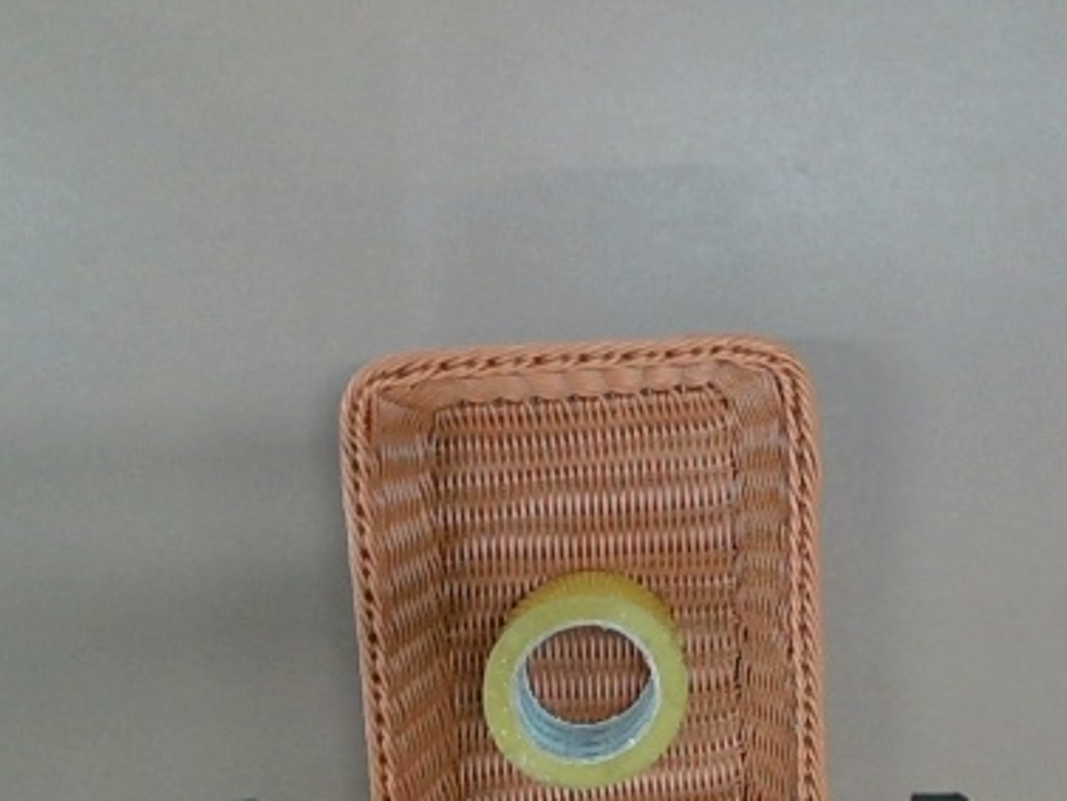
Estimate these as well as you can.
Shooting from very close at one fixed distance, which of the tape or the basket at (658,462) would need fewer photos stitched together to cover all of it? the tape
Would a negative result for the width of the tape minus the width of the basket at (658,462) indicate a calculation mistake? no
